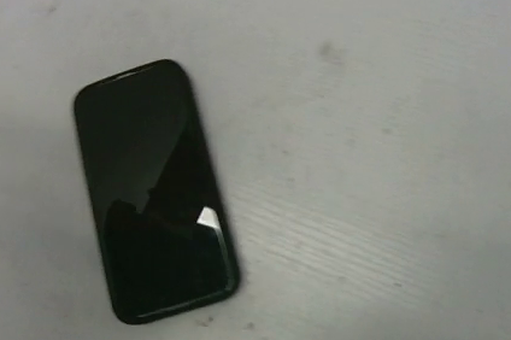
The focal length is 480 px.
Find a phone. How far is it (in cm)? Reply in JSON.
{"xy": [169, 259], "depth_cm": 25.4}
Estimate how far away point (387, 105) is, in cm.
24.4
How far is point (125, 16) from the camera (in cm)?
25.9
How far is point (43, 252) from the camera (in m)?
0.268
